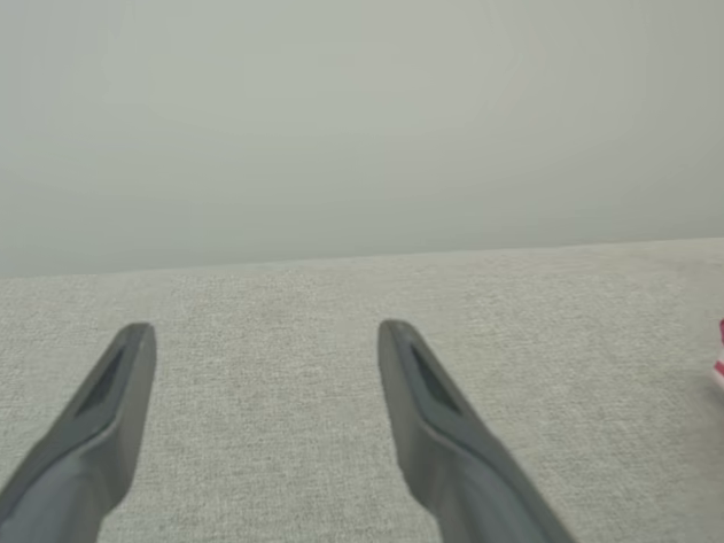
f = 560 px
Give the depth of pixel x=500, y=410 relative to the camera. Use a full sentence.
The depth of pixel x=500, y=410 is 26 cm.
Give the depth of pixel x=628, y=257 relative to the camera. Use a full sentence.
The depth of pixel x=628, y=257 is 41 cm.
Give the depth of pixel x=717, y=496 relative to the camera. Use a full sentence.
The depth of pixel x=717, y=496 is 23 cm.
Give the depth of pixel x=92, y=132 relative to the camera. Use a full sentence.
The depth of pixel x=92, y=132 is 49 cm.
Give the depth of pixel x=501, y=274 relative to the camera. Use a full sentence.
The depth of pixel x=501, y=274 is 38 cm.
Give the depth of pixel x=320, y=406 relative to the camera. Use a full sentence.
The depth of pixel x=320, y=406 is 25 cm.
